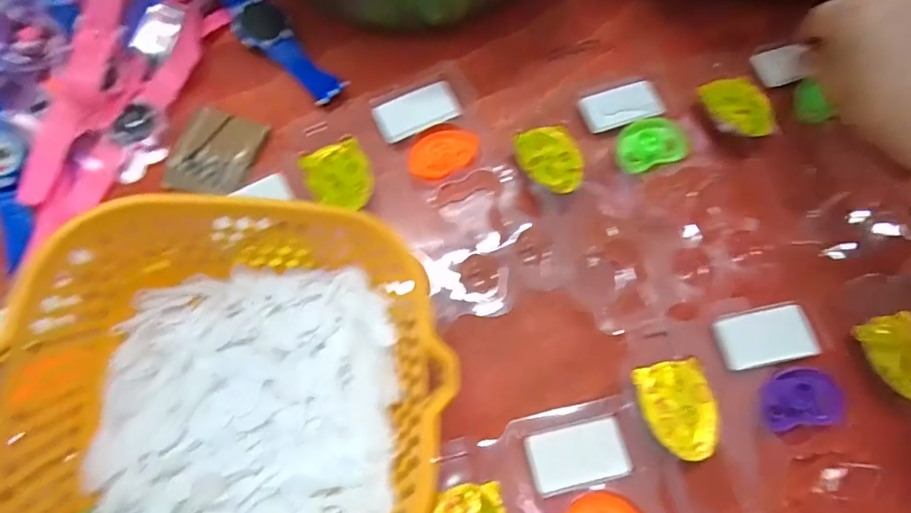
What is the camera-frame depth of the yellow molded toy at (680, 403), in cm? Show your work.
Edge pixels: (665, 360), (693, 462)
Physical size across the view ≈ 5.9 cm
Size in the image = √((693 − 665)² + (462 − 360)²) = 106 px
Focal length ≈ 510 px
Distance from the camera = focal length × physical size / size in the image = 510 × 5.9 / 106 = 28.4 cm
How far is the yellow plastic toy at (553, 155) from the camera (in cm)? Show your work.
Edge pixels: (515, 159), (584, 159)
Physical size across the view ≈ 4.5 cm
Size in the image = 584 − 515 = 69 px
Distance from the camera = focal length × physical size / size in the image = 510 × 4.5 / 69 = 33.3 cm
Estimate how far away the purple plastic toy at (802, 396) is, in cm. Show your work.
Edge pixels: (759, 401), (844, 401)
Physical size across the view ≈ 4.9 cm
Size in the image = 844 − 759 = 85 px
Distance from the camera = focal length × physical size / size in the image = 510 × 4.9 / 85 = 29.4 cm
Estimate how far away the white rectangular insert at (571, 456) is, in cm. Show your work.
Edge pixels: (529, 468), (624, 443)
Physical size across the view ≈ 5.4 cm
Size in the image = √((624 − 529)² + (468 − 443)²) = 98 px
Distance from the camera = focal length × physical size / size in the image = 510 × 5.4 / 98 = 28.1 cm
